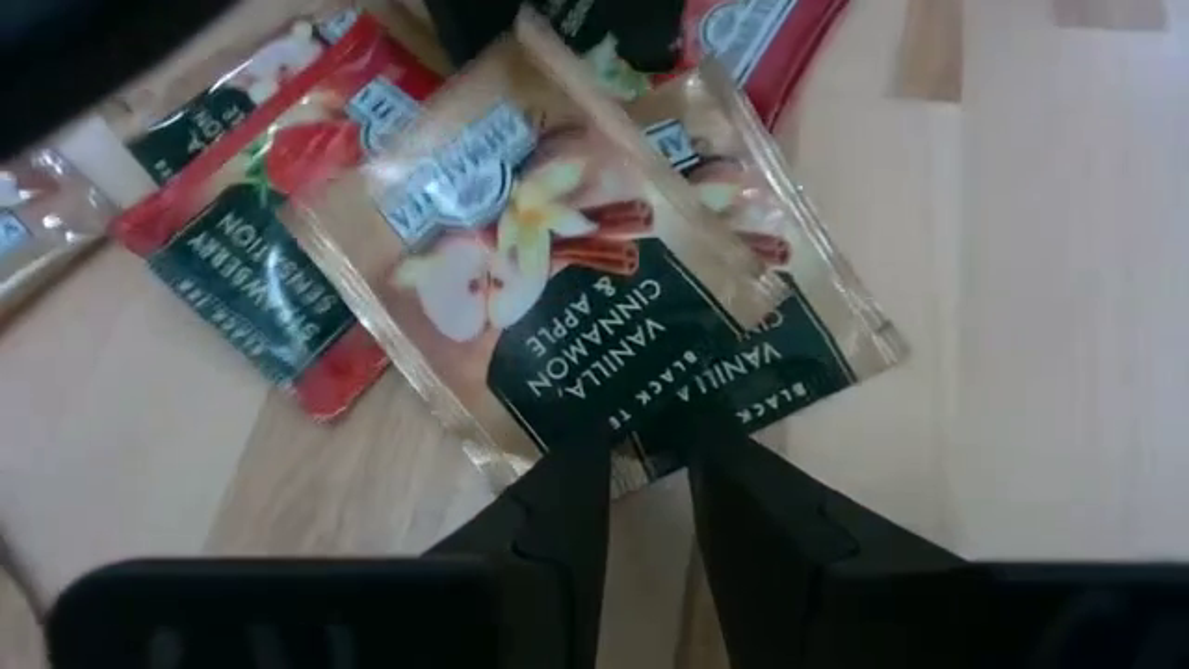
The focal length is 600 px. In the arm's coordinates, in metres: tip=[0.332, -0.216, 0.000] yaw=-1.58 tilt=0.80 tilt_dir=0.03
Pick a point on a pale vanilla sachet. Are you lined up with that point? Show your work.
Pale vanilla sachet: pixel (595, 300)
Going straight down, the gripper lands at: (654, 450)
Offset right in the image: about -0.010 m
Offset up in the image: about 0.027 m
Image right, in the arm's axes = (cos(yaw), sin(yaw)) = (cos(-1.58), sin(-1.58)) = (-0.009, -1.000)
Image up, in the arm's axes = (-sin(yaw), cos(yaw)) = (1.000, -0.009)
Move = offset right * image right + offset up * image up = -0.010 * (-0.009, -1.000) + 0.027 * (1.000, -0.009) = (0.027, 0.010) m
Target = tip + move = (0.332, -0.216) + (0.027, 0.010) = (0.359, -0.206) m
Distance to move = sqrt(0.027^2 + 0.010^2) = 0.029 m
Lined up (within 0.02 m)? 0.029 >= 0.02, so no
